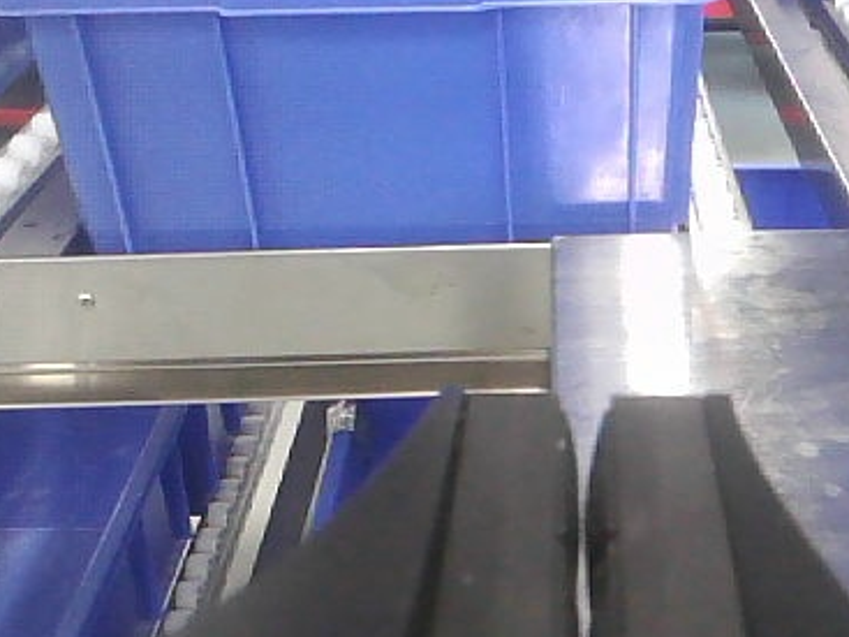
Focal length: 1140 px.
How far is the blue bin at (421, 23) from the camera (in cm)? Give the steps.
Real span ≈ 32.0 cm
Edge pixels: (32, 35), (700, 15)
Apparent span = √((700 − 32)² + (35 − 15)²) = 668 px
Depth = focal length × real span / apparent span = 1140 × 32.0 / 668 = 54.6 cm
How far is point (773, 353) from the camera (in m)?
0.46
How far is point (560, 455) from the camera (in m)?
0.11
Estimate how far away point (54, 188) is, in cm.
69.7
